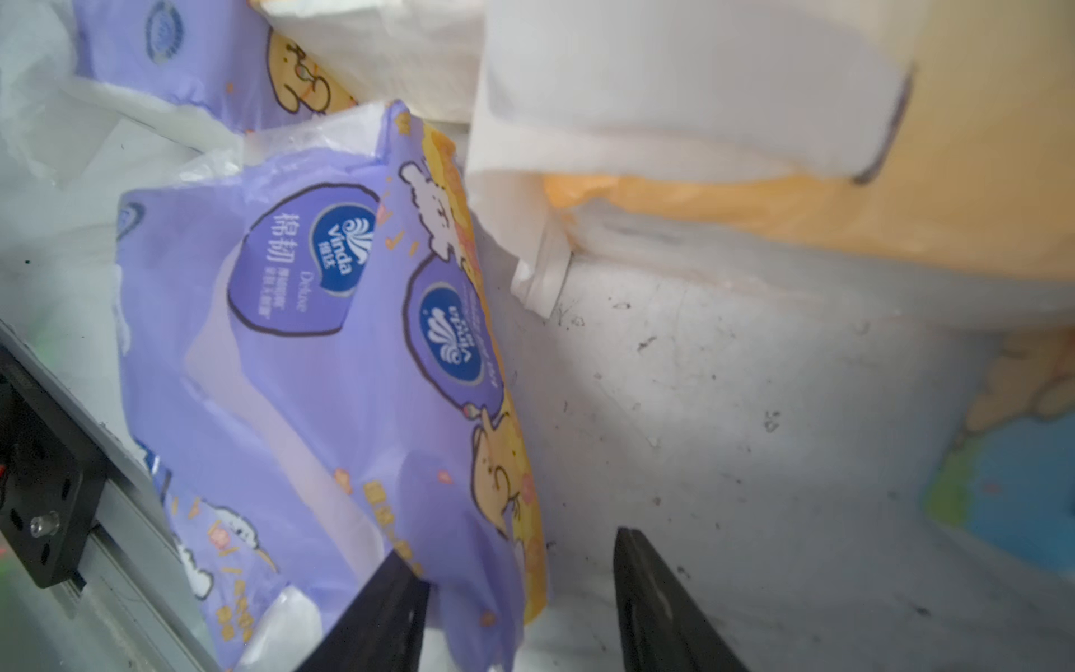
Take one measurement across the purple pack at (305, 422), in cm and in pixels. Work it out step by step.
True span: about 9.3 cm
Endpoints: (146, 461), (501, 374)
Span in the image = sqrt((501 - 146)^2 + (461 - 374)^2) = 366 px
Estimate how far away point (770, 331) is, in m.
0.098
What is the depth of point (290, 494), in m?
0.083
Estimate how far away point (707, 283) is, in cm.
10.3
